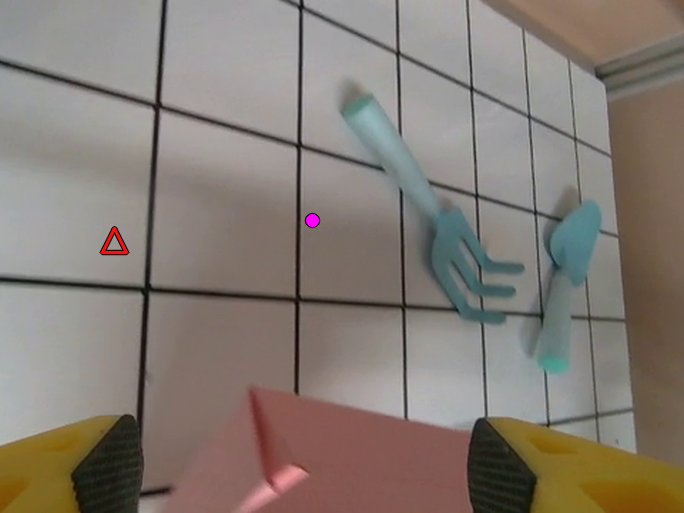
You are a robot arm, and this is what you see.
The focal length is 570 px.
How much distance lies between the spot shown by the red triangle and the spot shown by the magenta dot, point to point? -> That's roughly 13 cm.
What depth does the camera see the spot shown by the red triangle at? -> Estimated at 27 cm.
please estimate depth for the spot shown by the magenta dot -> It's about 37 cm away.
